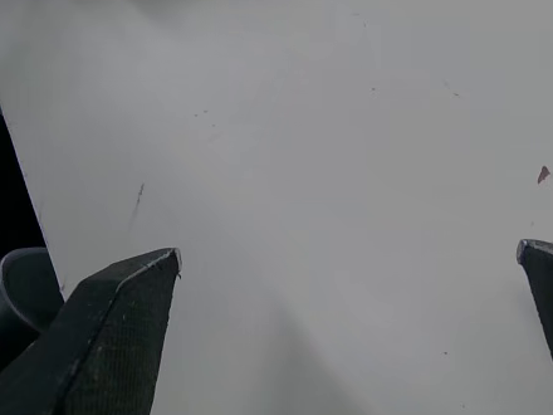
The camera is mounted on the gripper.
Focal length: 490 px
The scene depth at the point at (208, 137) is 221 millimeters.
The camera's distance to the point at (27, 316) is greater than its distance to the point at (138, 392) by 290 millimeters.
The scene depth at the point at (322, 320) is 161 millimeters.
From the point at (308, 395) to the point at (27, 316) it is 291 millimeters.
